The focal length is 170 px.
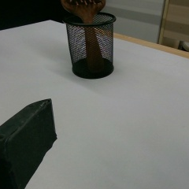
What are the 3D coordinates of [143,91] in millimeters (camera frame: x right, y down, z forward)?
(84, -6, 283)

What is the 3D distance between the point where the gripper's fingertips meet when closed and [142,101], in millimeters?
159

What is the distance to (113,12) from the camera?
162.8cm

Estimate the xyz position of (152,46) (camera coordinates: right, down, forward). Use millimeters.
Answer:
(171, -143, 486)

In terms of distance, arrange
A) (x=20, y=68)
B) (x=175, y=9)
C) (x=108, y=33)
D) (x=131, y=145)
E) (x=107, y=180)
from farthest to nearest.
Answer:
(x=175, y=9)
(x=20, y=68)
(x=108, y=33)
(x=131, y=145)
(x=107, y=180)

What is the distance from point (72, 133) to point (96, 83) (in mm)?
116

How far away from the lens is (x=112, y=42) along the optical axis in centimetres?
31.2

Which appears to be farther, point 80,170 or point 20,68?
point 20,68

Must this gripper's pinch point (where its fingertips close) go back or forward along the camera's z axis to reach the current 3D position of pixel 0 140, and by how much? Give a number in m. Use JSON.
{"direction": "back", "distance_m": 0.050}

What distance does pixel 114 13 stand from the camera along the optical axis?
163.2 cm

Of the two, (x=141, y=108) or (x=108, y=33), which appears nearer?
(x=141, y=108)

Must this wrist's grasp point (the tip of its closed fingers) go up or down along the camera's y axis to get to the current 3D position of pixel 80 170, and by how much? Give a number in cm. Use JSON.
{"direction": "down", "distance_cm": 7.1}

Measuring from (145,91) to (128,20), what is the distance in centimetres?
145.9

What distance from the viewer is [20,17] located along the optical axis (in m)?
1.078

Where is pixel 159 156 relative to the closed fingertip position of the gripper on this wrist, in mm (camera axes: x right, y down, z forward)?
(48, 62, 72)

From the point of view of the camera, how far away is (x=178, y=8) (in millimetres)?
1231

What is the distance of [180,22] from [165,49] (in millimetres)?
1038

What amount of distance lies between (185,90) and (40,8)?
115.7 centimetres

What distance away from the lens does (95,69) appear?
1.028 feet

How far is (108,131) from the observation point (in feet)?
0.711

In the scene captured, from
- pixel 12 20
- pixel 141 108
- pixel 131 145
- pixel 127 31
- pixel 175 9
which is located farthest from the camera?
pixel 127 31

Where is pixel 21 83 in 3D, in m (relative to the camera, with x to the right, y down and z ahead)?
(-0.125, -0.020, 0.318)

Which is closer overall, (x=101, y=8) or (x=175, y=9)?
(x=101, y=8)

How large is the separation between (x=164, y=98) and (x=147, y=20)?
1369 millimetres

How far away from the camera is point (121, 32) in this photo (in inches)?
65.83

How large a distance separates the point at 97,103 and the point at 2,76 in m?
0.194

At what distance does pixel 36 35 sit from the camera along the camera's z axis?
20.91 inches
